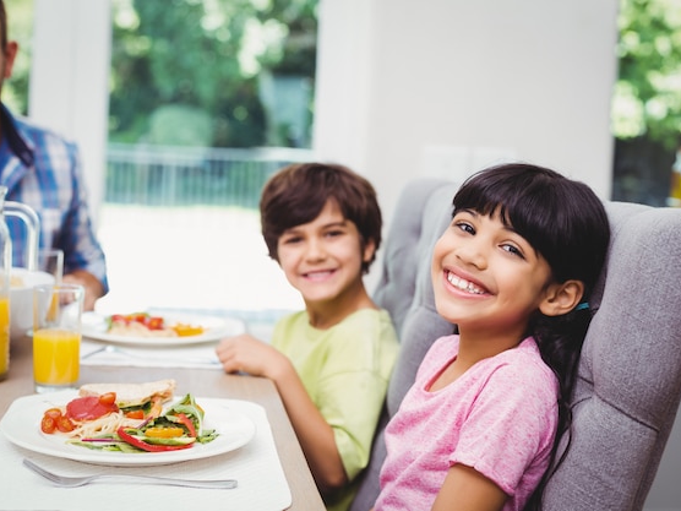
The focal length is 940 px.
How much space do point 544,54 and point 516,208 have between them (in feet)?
6.20

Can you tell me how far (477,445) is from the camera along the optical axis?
116cm

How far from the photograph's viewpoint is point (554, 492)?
3.85 feet

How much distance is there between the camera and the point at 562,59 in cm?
304

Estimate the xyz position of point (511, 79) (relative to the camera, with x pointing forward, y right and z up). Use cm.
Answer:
(303, 55, 57)

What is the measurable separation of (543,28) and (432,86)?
1.34 ft

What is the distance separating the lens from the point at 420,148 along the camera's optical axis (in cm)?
299

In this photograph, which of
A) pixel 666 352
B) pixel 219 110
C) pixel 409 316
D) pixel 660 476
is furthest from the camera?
pixel 219 110

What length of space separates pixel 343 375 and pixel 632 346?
74 cm

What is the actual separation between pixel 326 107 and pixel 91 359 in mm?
1770

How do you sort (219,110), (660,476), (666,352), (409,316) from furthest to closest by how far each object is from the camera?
(219,110), (660,476), (409,316), (666,352)

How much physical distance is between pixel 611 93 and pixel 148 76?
5.03 feet

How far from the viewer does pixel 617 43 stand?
122 inches

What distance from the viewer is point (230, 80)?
10.6 ft

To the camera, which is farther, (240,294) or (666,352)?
(240,294)

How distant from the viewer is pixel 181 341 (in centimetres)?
182

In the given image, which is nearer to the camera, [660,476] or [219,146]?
[660,476]

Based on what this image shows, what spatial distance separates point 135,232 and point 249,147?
50 centimetres

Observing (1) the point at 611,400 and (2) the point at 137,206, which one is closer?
(1) the point at 611,400

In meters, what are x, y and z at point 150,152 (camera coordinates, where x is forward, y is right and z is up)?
(3.23, -0.65, 0.35)

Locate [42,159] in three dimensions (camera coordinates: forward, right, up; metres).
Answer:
(2.60, -0.82, 0.26)

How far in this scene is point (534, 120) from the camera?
10.0 ft

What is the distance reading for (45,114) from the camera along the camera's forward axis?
3.03 metres
